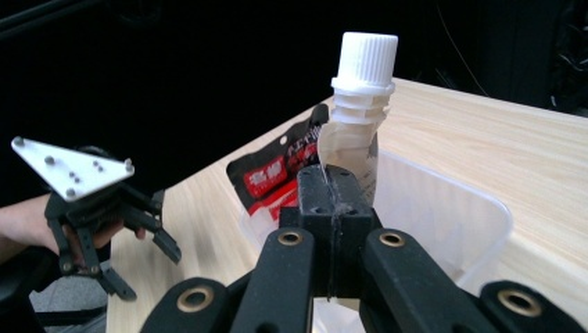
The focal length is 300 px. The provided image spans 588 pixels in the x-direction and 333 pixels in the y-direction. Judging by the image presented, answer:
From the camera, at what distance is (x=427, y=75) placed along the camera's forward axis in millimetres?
1400

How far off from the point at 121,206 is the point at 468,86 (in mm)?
1429

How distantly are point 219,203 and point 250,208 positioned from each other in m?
0.195

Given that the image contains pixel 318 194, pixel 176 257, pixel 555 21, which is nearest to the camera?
pixel 318 194

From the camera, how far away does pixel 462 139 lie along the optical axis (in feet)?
1.318

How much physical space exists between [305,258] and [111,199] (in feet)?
1.079

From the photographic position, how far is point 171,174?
109.7 cm

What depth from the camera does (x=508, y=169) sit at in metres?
0.338

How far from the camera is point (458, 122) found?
1.420 feet

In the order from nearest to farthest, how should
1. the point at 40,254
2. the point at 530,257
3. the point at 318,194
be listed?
the point at 318,194, the point at 530,257, the point at 40,254

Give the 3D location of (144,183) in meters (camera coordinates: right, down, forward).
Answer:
(-0.527, 0.062, 1.064)

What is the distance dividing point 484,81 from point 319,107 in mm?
1273

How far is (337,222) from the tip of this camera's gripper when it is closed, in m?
0.037

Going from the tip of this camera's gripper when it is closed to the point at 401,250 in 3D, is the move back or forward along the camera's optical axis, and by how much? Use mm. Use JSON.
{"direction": "back", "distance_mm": 47}

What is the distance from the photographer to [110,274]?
11.42 inches

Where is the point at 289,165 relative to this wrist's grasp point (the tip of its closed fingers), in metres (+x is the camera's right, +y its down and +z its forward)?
(-0.013, -0.007, 0.183)

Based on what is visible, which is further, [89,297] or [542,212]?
[89,297]

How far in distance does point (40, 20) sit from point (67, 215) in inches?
31.06

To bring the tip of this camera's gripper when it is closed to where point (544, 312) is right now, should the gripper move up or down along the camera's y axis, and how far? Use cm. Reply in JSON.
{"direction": "down", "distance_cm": 1.8}

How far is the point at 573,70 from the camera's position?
111.3cm

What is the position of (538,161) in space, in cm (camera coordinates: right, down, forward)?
(27.3, -0.5, 33.3)

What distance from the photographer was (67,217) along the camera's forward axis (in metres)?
0.296

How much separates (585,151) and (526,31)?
100.7 centimetres

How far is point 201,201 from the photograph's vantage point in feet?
1.600

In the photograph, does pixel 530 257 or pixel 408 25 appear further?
pixel 408 25

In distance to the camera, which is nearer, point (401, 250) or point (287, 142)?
point (401, 250)

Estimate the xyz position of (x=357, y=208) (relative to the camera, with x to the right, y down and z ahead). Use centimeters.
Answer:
(1.7, 1.1, 7.9)
